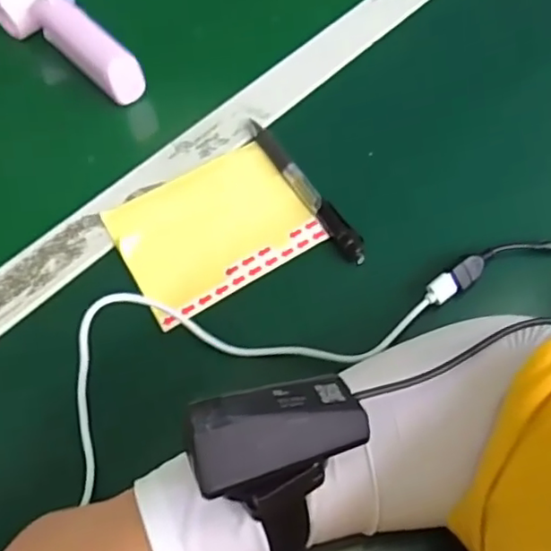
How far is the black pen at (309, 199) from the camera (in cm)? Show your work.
Opposite edges: (249, 124), (364, 258)
True size across the line of sight ≈ 12.2 cm
Apparent size = √((364 - 249)² + (258 - 124)²) = 177 px
Focal length ≈ 600 px
Distance = focal length × true size / apparent size = 600 × 12.2 / 177 = 41.4 cm
